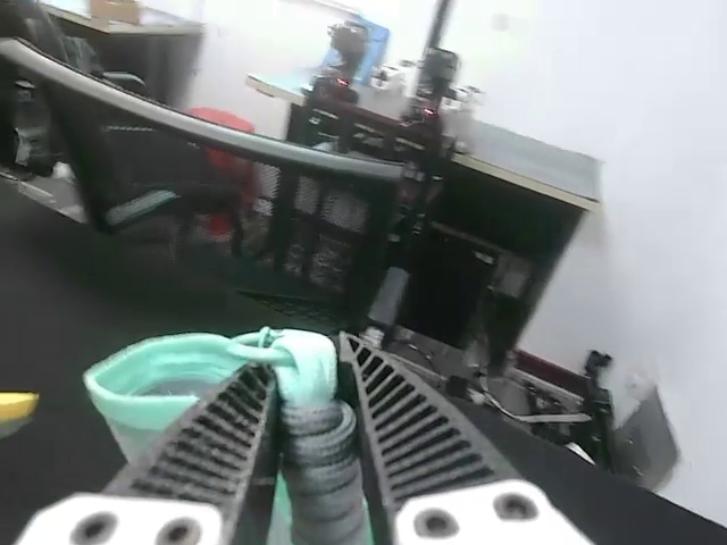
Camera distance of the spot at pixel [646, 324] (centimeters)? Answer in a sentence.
The spot at pixel [646, 324] appears at a camera distance of 175.0 centimeters.

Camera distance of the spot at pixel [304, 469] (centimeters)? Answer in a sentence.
The spot at pixel [304, 469] appears at a camera distance of 11.1 centimeters.

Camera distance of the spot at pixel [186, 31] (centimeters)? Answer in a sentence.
The spot at pixel [186, 31] appears at a camera distance of 210.5 centimeters.

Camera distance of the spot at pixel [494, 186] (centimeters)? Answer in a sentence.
The spot at pixel [494, 186] appears at a camera distance of 171.9 centimeters.

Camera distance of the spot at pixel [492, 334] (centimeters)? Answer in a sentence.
The spot at pixel [492, 334] appears at a camera distance of 202.9 centimeters.

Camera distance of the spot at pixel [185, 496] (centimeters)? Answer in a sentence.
The spot at pixel [185, 496] appears at a camera distance of 7.8 centimeters.

